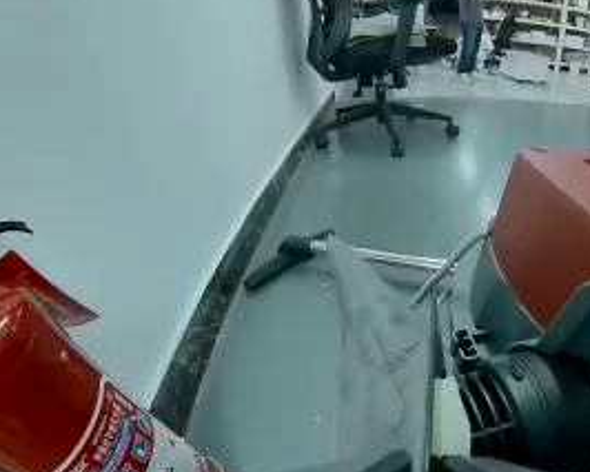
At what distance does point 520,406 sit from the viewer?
8.9 centimetres

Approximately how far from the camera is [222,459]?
478mm

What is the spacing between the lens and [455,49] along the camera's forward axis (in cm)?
122.9

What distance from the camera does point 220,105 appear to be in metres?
0.829

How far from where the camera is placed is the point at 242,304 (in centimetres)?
76.7

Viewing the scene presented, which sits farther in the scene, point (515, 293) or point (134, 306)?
point (134, 306)

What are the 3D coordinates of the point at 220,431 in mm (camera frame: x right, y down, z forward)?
(-141, 311, 520)

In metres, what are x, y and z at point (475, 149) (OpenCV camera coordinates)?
(0.762, -0.415, 1.337)

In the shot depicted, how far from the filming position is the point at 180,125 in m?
0.676

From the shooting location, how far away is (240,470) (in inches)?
17.90

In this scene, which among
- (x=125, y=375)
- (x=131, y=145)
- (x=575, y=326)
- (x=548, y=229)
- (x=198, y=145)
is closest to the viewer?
(x=575, y=326)

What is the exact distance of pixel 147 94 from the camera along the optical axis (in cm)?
57.8

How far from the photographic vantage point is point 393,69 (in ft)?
4.531

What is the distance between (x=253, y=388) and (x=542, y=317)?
539 mm

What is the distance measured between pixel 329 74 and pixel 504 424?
1.492 meters

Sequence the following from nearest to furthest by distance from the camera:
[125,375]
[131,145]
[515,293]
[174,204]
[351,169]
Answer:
1. [515,293]
2. [125,375]
3. [131,145]
4. [174,204]
5. [351,169]

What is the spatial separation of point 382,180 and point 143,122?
84.1cm

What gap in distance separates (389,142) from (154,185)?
3.888 ft

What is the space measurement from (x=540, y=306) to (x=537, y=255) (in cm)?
2.7

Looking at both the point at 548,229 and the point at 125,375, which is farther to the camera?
the point at 125,375

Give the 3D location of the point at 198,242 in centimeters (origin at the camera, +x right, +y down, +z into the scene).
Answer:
(-19.4, 1.1, 71.5)

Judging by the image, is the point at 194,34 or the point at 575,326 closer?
the point at 575,326

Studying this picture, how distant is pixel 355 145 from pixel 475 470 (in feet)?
5.192
